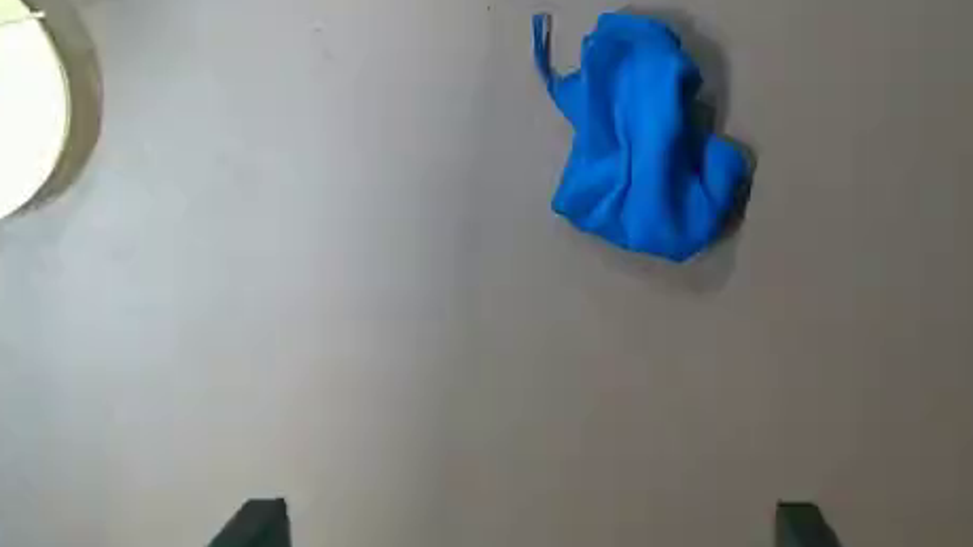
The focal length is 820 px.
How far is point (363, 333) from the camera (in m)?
0.58
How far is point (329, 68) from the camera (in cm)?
54.9
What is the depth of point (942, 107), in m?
0.54
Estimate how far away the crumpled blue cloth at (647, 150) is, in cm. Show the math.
True size ≈ 15.5 cm
Edge pixels: (631, 12), (660, 257)
Size in pixels = √((660 − 631)² + (257 − 12)²) = 247 px
Depth = focal length × true size ÷ size in pixels = 820 × 15.5 ÷ 247 = 51.5 cm
